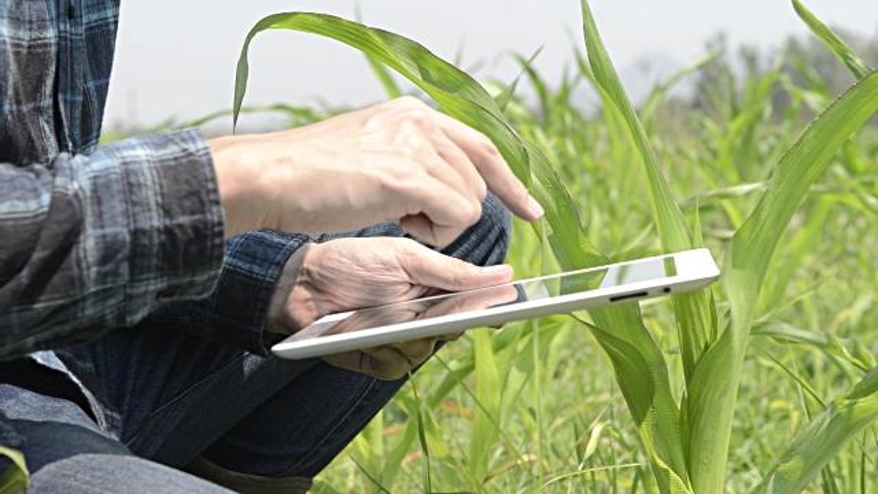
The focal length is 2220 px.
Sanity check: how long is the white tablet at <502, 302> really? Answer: 22.6 centimetres
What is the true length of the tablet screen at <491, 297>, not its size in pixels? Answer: 20.6 centimetres
